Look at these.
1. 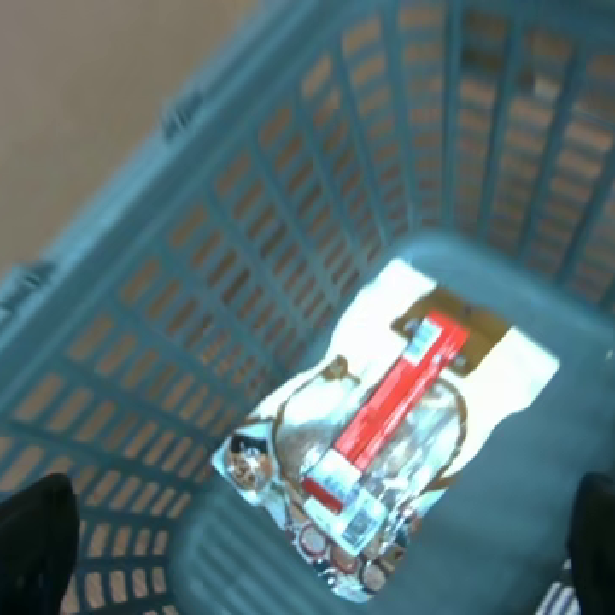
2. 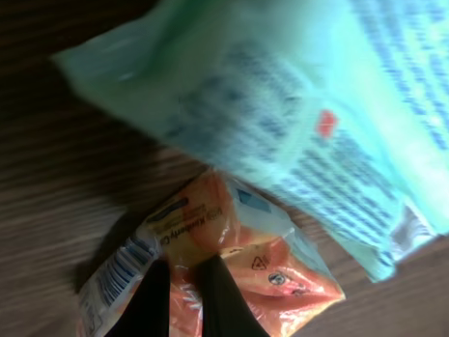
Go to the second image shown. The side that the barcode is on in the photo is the left.
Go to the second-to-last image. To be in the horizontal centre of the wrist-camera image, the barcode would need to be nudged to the left.
